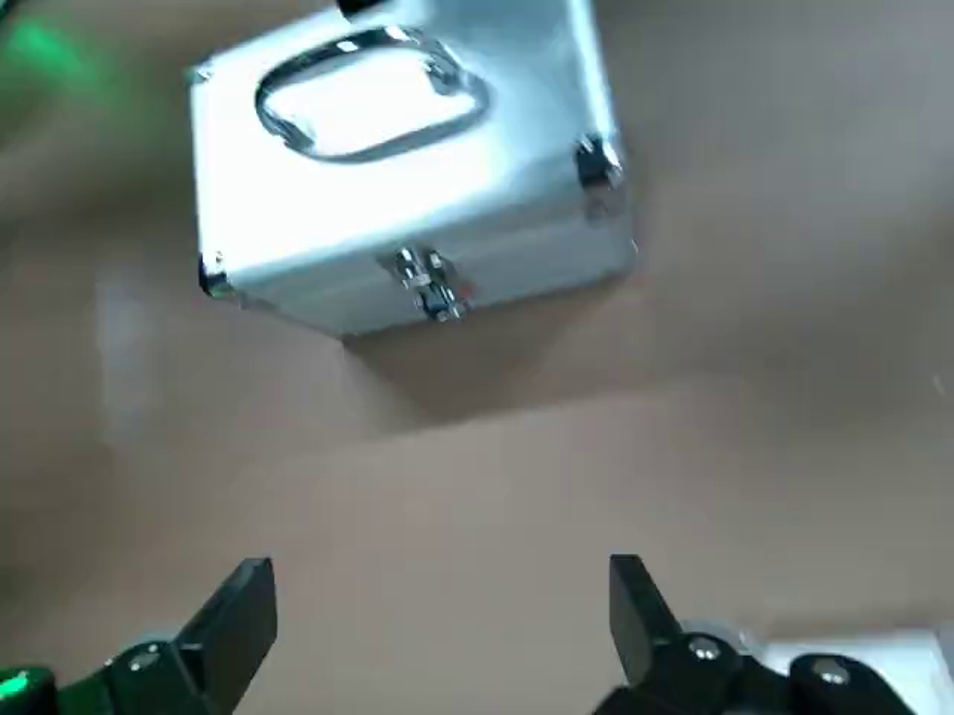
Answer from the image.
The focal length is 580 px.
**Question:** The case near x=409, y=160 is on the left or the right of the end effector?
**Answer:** left

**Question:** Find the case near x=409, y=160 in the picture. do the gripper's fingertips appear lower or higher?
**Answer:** lower

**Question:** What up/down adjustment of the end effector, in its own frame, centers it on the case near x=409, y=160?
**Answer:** 5.6 inches up

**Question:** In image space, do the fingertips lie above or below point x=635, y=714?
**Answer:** above

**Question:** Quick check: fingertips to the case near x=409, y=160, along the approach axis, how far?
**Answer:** 6.5 inches

